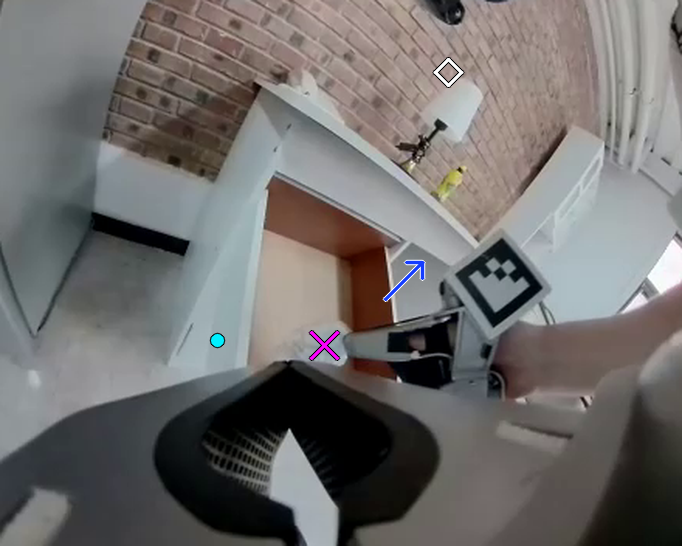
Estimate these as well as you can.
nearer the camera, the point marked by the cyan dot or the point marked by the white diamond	point marked by the cyan dot
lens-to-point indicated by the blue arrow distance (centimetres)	106.1
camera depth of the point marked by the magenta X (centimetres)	24.9
